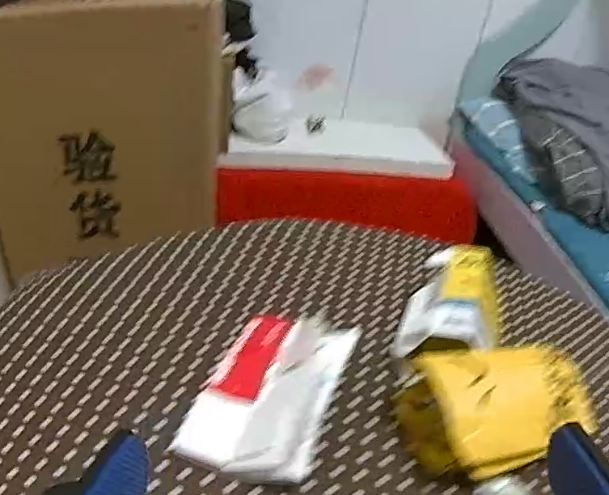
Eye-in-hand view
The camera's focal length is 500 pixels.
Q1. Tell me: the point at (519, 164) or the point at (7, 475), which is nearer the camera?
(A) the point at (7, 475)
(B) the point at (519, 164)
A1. A

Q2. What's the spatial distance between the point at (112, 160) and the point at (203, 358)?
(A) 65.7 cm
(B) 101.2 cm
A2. A

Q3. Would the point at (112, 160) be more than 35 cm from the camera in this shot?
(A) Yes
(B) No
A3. A

